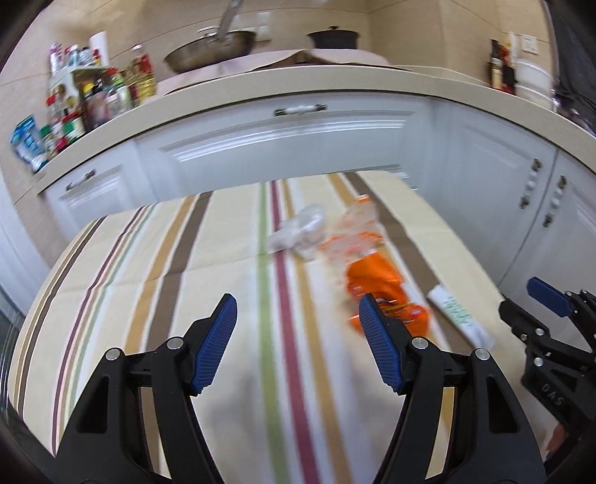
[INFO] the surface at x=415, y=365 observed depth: 0.064 m
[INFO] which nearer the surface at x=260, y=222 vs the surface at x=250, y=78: The surface at x=260, y=222
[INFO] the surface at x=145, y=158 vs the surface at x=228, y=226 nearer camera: The surface at x=228, y=226
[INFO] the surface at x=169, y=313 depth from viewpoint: 0.214 m
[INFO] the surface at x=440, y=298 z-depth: 0.186 m
